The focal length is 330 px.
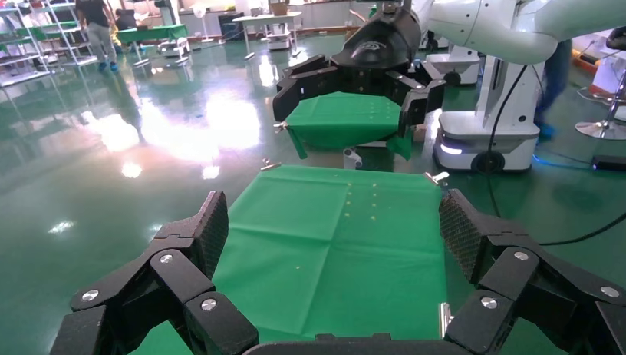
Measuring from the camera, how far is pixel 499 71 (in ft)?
5.675

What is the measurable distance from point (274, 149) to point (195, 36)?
487.2 centimetres

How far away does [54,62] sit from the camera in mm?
5342

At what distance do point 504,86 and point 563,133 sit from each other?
3.716 feet

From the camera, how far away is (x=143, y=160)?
255.2cm

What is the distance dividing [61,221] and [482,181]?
8.151 feet

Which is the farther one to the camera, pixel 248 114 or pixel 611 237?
pixel 248 114

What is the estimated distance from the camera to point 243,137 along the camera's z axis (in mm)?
2869

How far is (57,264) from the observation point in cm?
165.0

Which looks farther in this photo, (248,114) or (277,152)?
(248,114)

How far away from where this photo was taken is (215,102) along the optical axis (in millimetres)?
3629

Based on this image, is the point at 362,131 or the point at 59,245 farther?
the point at 59,245

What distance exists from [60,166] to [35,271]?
1.199 m

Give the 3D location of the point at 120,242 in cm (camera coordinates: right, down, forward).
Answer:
(-103.6, 35.0, 178.0)

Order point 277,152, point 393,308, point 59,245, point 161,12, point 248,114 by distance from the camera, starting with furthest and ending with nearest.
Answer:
point 161,12, point 248,114, point 277,152, point 59,245, point 393,308

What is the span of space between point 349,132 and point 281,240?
708 millimetres

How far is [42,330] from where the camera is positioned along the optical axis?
4.381ft

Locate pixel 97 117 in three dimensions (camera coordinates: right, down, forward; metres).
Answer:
(-2.147, -0.593, 3.313)

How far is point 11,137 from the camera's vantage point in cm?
297.3

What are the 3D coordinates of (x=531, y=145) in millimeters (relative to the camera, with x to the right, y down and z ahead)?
(1218, -177, 1854)

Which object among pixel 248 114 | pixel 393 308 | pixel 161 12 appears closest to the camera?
pixel 393 308

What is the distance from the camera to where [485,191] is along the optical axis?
1.870 meters

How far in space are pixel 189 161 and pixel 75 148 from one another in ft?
3.557
